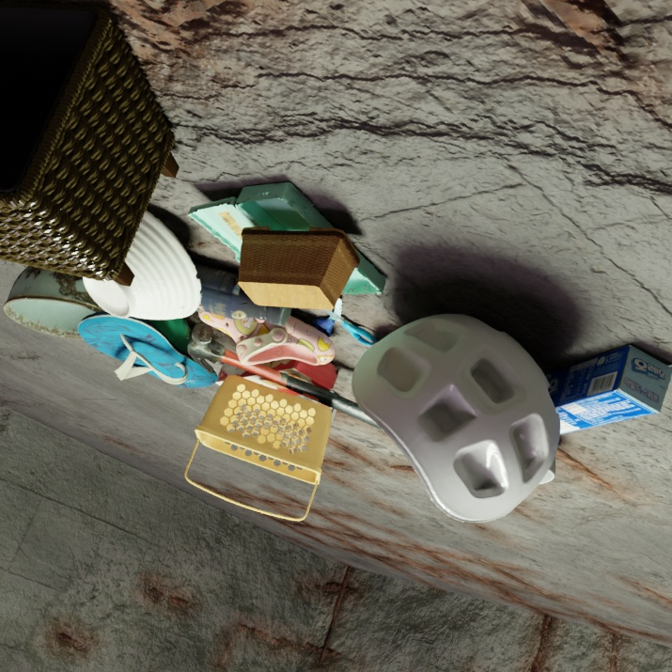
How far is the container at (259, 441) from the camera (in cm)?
123.2
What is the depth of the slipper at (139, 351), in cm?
124.1
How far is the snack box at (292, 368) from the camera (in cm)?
135.4
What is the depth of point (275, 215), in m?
0.891
